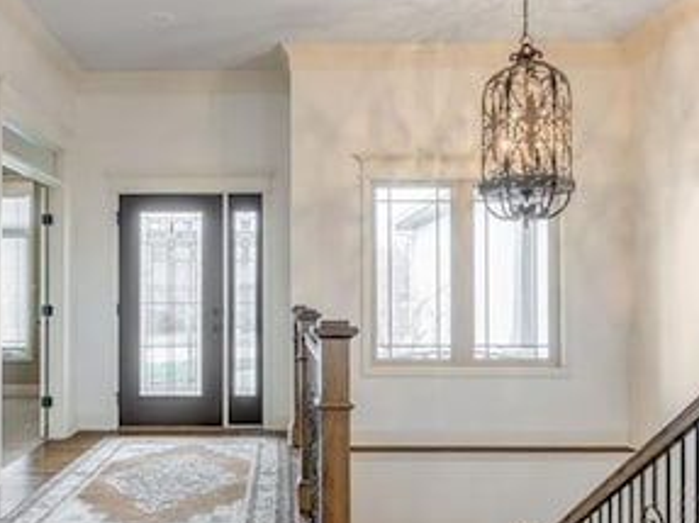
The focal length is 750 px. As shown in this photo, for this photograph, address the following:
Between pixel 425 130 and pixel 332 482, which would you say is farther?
pixel 425 130

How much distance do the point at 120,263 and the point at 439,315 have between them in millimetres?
2693

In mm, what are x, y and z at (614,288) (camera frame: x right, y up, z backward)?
(1999, -212, -6044)

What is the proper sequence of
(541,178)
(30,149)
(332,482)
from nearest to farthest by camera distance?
(332,482), (541,178), (30,149)

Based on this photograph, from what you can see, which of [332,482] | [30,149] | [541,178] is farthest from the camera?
[30,149]

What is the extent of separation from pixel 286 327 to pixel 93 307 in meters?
1.65

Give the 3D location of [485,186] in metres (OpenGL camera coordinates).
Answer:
(0.77, 0.43, -4.47)

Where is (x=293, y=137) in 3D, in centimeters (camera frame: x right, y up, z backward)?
(-44, 94, -573)

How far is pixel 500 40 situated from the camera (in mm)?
5778

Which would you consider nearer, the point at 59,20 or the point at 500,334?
the point at 59,20

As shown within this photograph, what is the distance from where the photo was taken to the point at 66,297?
6000mm

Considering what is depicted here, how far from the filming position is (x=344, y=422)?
237 cm

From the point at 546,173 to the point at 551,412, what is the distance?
2.31m

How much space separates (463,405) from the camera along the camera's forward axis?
5848mm

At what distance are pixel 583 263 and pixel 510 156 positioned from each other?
76.4 inches

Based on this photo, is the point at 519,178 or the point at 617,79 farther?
the point at 617,79

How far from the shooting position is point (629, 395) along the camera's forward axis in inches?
236

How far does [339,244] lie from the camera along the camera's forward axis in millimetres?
5754

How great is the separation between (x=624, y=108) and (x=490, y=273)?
1.61m

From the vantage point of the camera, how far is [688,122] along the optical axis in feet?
17.3

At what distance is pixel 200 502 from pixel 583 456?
125 inches

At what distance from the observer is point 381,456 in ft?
18.7

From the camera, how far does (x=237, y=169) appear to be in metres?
6.26
